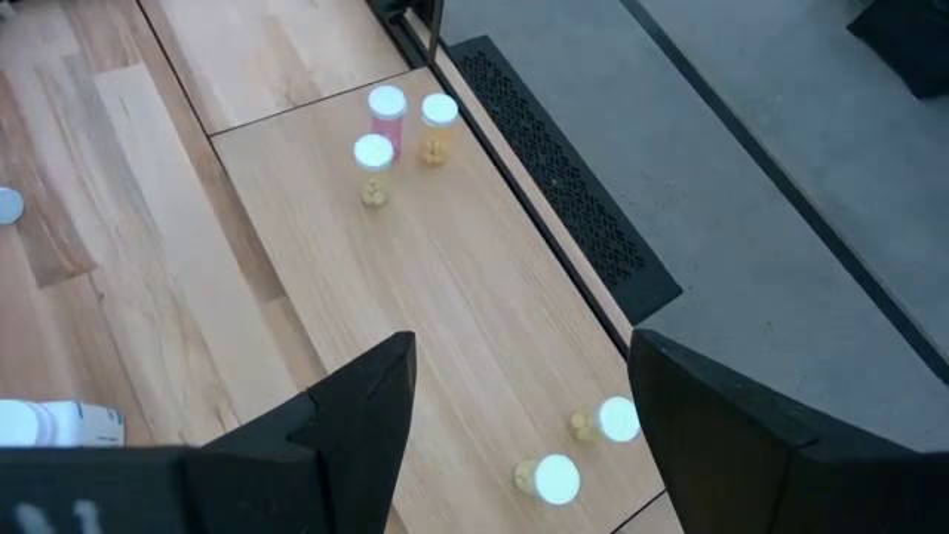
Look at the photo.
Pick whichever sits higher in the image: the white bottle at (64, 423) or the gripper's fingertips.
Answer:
the gripper's fingertips
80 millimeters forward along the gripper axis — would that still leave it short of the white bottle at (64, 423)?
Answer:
yes
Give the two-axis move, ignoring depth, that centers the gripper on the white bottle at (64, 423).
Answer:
251 millimeters left, 123 millimeters down
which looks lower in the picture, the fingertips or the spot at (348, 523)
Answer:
the spot at (348, 523)
